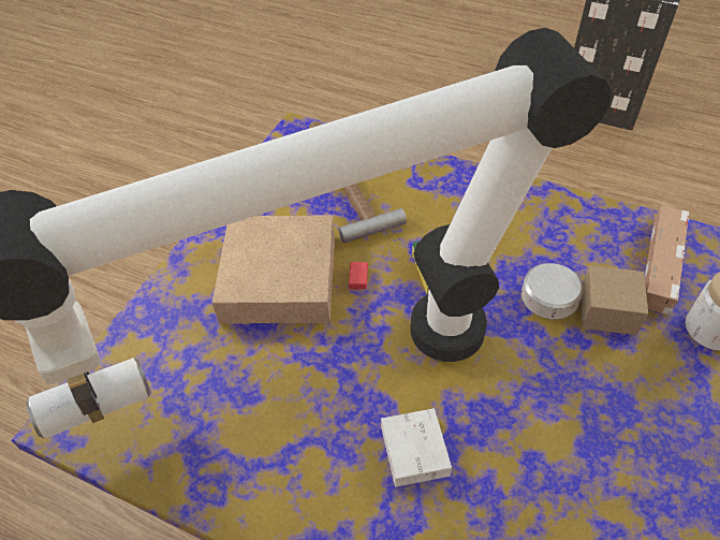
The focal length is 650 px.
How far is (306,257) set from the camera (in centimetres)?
98.0

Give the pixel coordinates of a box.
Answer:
[614, 300]

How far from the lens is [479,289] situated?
0.809 meters

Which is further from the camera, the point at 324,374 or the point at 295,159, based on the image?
the point at 324,374

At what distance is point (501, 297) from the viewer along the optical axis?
985 millimetres

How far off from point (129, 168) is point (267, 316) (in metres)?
1.529

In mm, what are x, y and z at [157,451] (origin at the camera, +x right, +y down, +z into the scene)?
(-263, 235, 840)

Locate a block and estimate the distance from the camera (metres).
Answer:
(358, 275), 1.001 metres

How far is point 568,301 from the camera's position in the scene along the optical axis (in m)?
0.934

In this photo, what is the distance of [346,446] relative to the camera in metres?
0.837

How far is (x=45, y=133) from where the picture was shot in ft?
7.877

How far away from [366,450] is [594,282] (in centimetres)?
40.4

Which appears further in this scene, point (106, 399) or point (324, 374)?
point (324, 374)

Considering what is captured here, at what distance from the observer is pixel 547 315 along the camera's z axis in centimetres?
94.6

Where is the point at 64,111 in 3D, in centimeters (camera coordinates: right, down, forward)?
(-111.8, -60.1, 248.6)

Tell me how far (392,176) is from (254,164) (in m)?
0.595

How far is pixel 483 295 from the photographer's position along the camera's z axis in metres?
0.823

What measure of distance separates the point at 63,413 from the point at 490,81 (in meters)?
0.603
